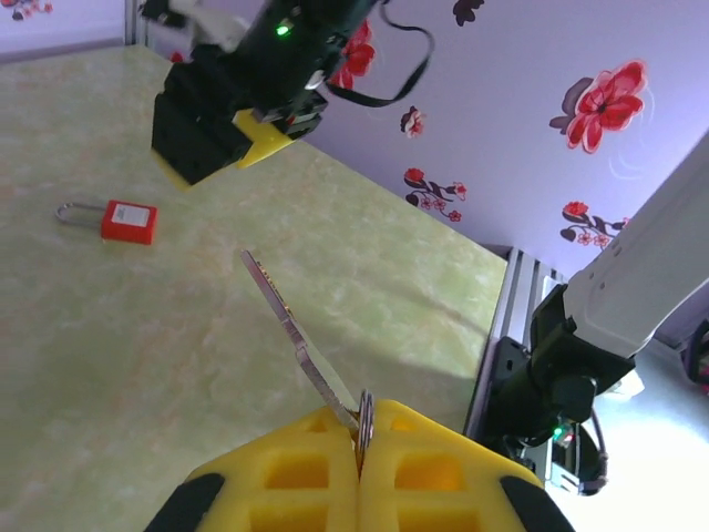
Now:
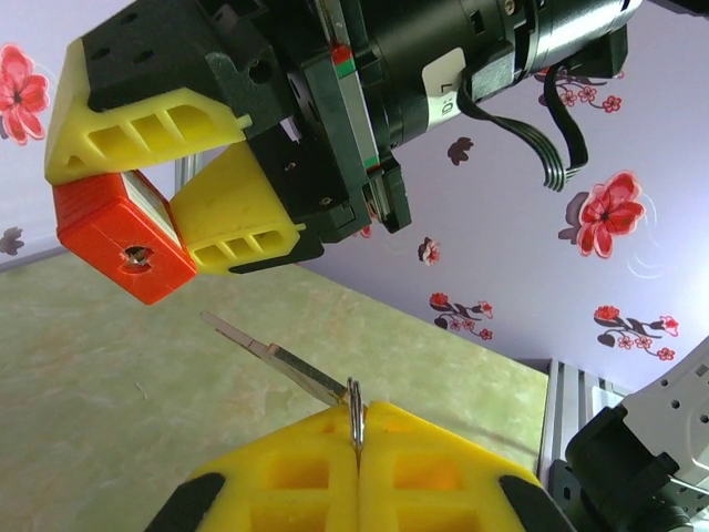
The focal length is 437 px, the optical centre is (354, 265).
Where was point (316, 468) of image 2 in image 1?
on the gripper
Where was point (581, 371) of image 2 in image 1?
[537, 261]
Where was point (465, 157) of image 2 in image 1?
[472, 18]
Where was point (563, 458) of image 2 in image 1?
[510, 335]
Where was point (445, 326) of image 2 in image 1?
[416, 203]
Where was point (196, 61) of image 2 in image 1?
moved
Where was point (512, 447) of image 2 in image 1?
[467, 325]
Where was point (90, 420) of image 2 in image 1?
[43, 260]
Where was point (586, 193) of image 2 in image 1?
[590, 79]
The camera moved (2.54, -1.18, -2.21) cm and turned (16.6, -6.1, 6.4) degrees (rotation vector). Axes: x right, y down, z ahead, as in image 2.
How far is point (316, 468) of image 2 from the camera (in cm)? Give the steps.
In image 1: it moves with the camera, so can't triangulate
Estimated depth ~ 7.1 cm
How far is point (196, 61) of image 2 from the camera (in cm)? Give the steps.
In image 1: it moved, so can't triangulate
Estimated depth ~ 10.2 cm
